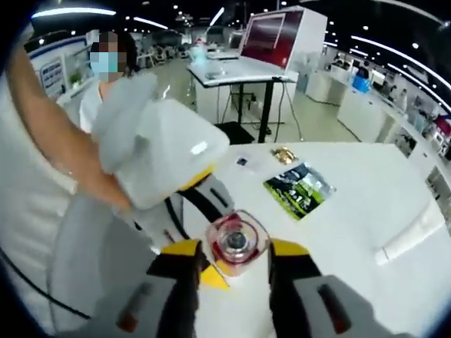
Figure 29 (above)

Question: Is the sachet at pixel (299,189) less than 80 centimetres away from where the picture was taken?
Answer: yes

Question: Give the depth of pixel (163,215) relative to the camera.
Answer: It's roughly 12.1 centimetres from the lens.

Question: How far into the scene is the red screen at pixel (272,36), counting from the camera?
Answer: Somewhere near 39.0 centimetres.

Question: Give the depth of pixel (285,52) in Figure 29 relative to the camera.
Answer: I'd say 36.2 centimetres.

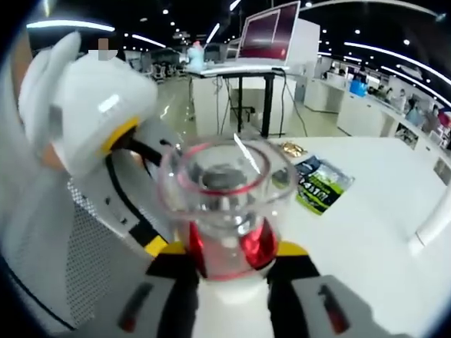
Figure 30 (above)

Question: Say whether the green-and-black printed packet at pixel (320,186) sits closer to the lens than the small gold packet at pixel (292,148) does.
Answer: yes

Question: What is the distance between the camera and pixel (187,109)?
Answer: Around 292.3 centimetres.

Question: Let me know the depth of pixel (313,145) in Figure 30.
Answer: It's about 38.2 centimetres away.

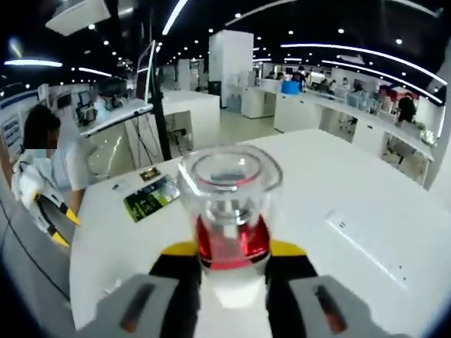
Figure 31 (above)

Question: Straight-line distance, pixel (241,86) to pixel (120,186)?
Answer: Roughly 415.7 centimetres in a straight line.

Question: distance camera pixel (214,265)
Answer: It's about 8.0 centimetres away.

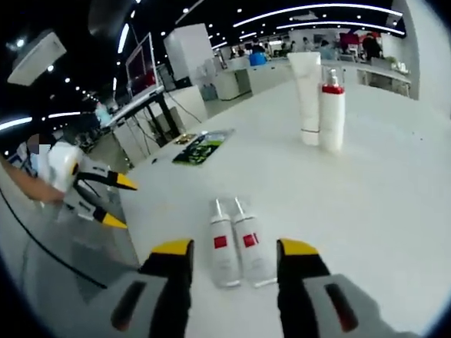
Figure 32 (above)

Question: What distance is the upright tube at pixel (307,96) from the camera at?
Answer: I'd say 23.7 centimetres.

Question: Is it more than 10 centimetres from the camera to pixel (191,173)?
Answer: yes

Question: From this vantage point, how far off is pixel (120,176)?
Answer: 26.1 centimetres from the camera.

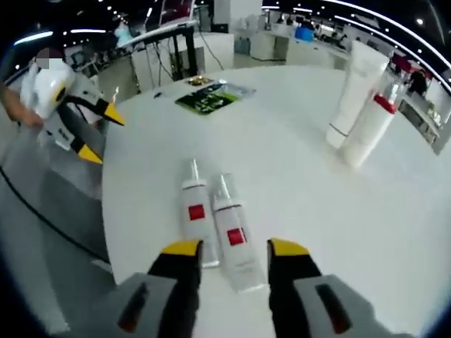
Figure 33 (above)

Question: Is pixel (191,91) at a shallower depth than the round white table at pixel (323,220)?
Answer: no

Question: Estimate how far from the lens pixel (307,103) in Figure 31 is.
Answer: 223.0 centimetres.

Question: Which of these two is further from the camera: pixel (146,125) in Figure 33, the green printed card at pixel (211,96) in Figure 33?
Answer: The green printed card at pixel (211,96) in Figure 33 is further away.

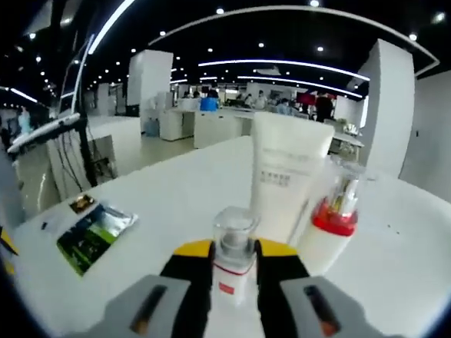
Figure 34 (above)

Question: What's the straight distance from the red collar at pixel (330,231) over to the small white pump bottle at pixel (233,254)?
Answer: I'd say 7.0 centimetres.

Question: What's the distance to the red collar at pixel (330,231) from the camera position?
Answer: The red collar at pixel (330,231) sits about 9.0 centimetres away.

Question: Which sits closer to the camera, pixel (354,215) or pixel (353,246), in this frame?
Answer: Closer: pixel (354,215)

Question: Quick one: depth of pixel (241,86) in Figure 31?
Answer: About 384.8 centimetres from the camera.

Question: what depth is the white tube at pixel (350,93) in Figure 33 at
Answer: Roughly 16.1 centimetres from the viewpoint.

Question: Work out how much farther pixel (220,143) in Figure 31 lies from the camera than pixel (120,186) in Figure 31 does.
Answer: 197.5 centimetres, approximately.

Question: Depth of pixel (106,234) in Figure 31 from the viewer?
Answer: Its depth is about 26.4 centimetres.

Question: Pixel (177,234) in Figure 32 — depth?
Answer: Close to 22.2 centimetres.

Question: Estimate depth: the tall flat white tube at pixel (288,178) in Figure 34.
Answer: Roughly 11.0 centimetres from the viewpoint.

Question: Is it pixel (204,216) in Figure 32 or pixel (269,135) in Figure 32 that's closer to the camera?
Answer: Pixel (204,216) in Figure 32.

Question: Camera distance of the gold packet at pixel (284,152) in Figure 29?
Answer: 42.7 centimetres, roughly.

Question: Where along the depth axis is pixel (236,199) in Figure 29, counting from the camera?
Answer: Somewhere near 31.4 centimetres.

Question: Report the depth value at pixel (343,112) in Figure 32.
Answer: 20.3 centimetres or so.

